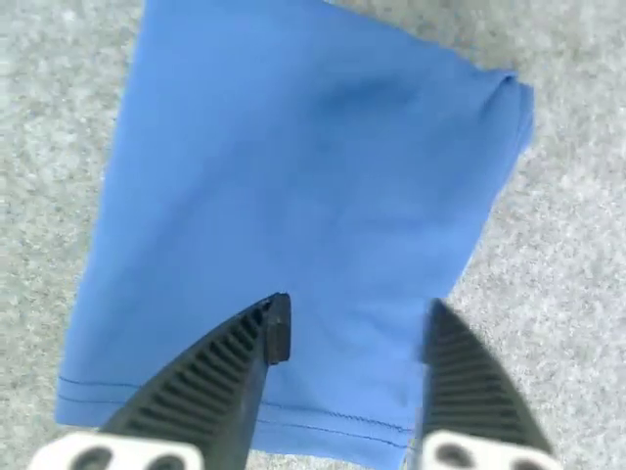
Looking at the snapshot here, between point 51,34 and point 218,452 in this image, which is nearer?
point 218,452

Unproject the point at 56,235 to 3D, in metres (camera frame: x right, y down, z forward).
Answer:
(-0.099, 0.002, 0.175)

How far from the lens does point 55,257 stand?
0.177 meters

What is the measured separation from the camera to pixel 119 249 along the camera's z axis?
0.167 m

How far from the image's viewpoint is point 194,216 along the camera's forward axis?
17.2 centimetres

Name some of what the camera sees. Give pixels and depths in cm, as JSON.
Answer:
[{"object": "blue shirt", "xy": [304, 187], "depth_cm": 17.6}]

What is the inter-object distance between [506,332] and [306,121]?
0.436 feet

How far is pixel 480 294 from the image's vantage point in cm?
20.3

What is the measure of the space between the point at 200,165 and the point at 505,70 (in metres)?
0.127

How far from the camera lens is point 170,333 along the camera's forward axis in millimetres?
172

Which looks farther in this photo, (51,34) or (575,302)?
(575,302)

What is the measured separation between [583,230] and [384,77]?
119 mm

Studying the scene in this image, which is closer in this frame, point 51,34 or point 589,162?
point 51,34

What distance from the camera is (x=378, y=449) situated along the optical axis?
19.5 centimetres

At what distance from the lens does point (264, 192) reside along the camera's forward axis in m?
0.175

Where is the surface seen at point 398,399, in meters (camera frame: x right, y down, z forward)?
(0.039, 0.073, 0.194)

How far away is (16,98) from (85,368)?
10.2 centimetres

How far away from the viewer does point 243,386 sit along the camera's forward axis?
9.5cm
